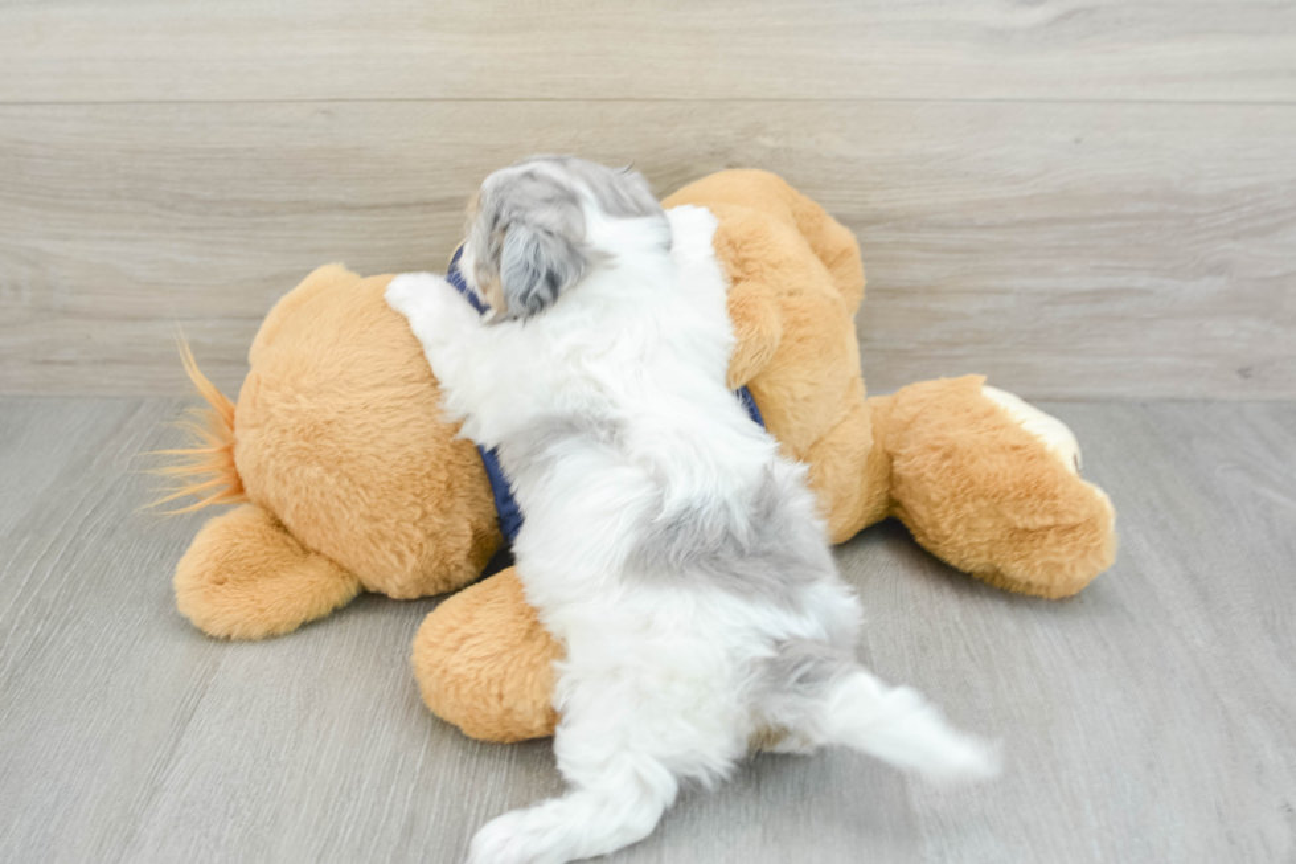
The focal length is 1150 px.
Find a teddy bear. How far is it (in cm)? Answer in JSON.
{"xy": [434, 495], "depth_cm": 54.9}
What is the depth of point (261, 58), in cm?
64.5
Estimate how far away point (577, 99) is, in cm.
65.2
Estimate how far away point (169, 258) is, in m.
0.71
